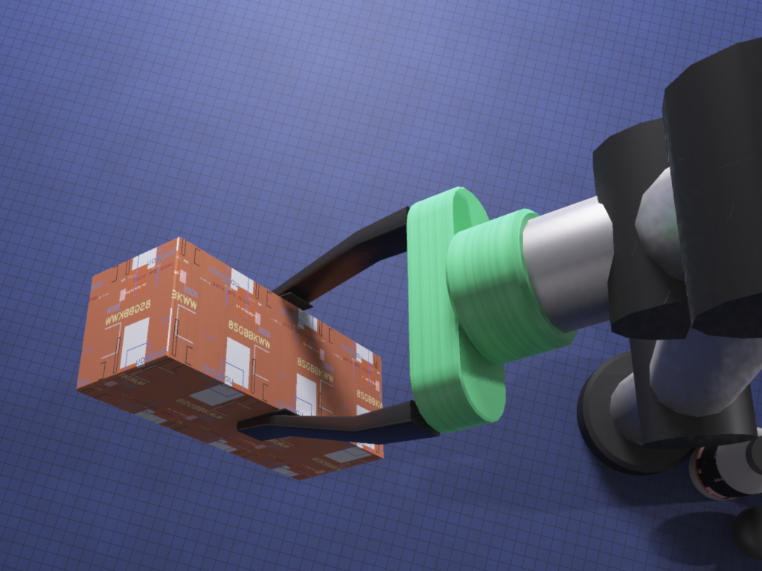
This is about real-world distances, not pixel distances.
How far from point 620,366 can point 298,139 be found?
0.363 m

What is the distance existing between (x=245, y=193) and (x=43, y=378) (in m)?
0.245

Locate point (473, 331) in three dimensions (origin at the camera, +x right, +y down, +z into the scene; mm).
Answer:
(46, 23, 483)

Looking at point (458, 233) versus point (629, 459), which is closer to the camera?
point (458, 233)

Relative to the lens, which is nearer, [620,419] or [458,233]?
[458,233]

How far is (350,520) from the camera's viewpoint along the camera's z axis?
826mm

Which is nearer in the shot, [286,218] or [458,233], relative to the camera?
[458,233]

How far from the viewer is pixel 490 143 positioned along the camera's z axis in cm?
92.5

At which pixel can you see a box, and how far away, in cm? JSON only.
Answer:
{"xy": [222, 359], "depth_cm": 52.9}

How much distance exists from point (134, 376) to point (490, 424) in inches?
16.15

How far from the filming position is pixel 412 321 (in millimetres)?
504

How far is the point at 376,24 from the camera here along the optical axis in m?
0.961

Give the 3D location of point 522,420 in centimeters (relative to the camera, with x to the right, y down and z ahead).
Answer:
(12.3, 11.8, 85.1)

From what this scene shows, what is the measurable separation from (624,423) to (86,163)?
54.0cm

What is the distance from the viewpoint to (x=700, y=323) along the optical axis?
0.343m

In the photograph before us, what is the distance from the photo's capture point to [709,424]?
25.76 inches

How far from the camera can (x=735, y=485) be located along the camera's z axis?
0.757 metres

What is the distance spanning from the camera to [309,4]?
96.7 centimetres
